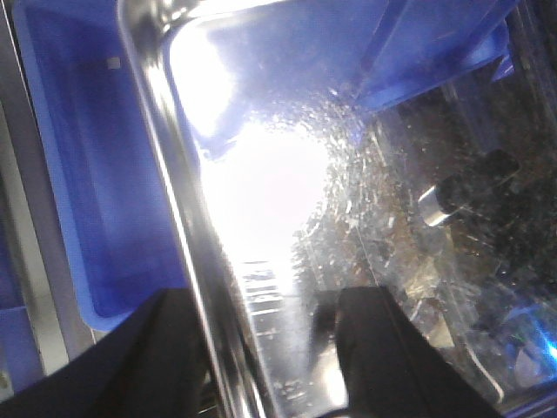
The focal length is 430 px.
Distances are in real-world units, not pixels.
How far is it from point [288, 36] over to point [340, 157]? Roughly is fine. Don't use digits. Four centimetres.
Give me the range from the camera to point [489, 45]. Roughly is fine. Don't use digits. Sixteen centimetres.
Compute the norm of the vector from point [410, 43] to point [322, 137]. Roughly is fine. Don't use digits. Four centimetres.
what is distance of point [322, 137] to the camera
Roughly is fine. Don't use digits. Fifteen centimetres.
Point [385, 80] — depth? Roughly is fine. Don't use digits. Fifteen centimetres.
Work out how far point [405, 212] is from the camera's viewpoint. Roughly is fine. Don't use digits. Fifteen centimetres.
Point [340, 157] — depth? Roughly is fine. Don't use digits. Fifteen centimetres.
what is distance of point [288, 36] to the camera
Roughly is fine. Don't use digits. Fourteen centimetres.
